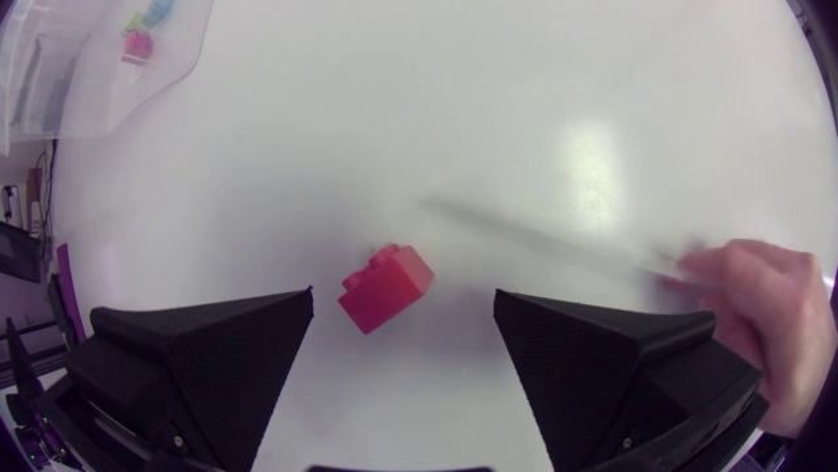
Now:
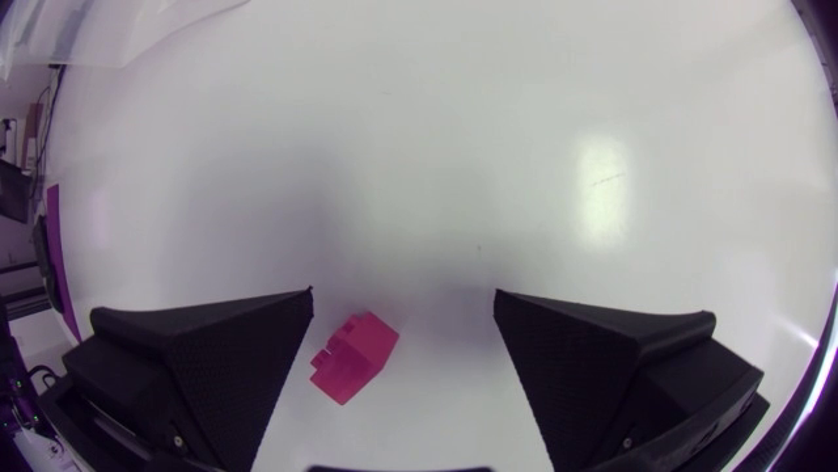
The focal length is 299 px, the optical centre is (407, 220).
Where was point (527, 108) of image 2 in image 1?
[396, 117]
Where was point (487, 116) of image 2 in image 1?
[363, 133]
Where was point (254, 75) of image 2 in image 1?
[200, 134]
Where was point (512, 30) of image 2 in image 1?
[380, 50]
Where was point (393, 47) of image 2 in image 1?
[289, 93]
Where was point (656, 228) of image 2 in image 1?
[561, 201]
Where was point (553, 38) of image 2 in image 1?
[418, 45]
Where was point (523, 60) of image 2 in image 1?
[390, 75]
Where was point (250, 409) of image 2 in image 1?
on the gripper
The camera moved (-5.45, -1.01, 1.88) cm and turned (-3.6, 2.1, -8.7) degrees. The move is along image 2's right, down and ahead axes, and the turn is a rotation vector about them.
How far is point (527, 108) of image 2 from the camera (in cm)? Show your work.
In image 1: (396, 117)
Lens distortion: too large to triangulate
Estimated depth ≈ 11.7 cm
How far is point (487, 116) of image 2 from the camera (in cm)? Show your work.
In image 1: (363, 133)
Lens distortion: too large to triangulate
Estimated depth ≈ 12.1 cm
